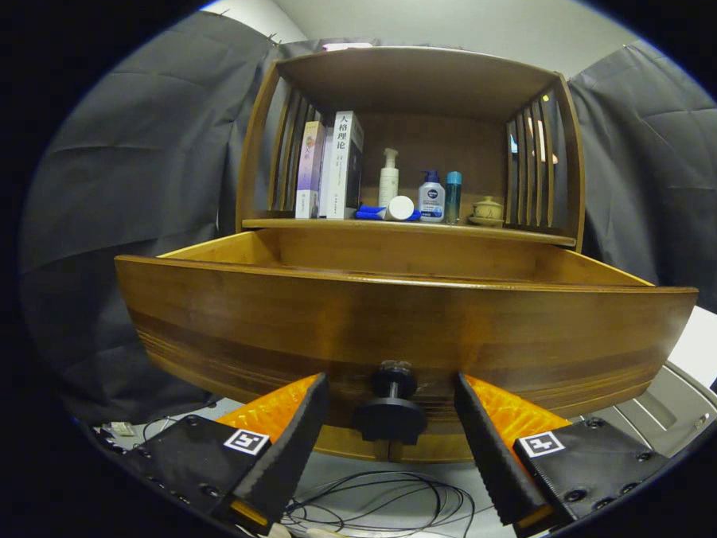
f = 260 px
* **range to the white jar seen at (399, 208):** 352 millimetres
* **range to the surface at (230, 434):** 68 millimetres
* **range to the wooden drawer seen at (402, 329):** 135 millimetres
* **range to the white pump bottle seen at (387, 179):** 552 millimetres
